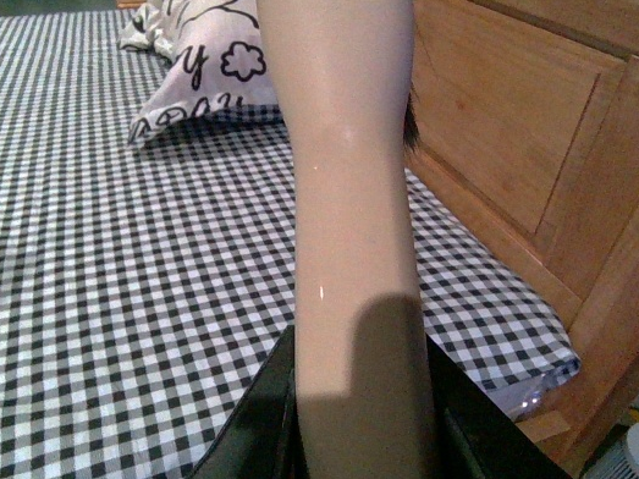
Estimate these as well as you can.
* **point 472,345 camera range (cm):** 47
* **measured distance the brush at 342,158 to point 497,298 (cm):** 47
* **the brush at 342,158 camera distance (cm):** 9
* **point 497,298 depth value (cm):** 52
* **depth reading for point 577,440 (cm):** 50
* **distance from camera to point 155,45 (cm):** 105
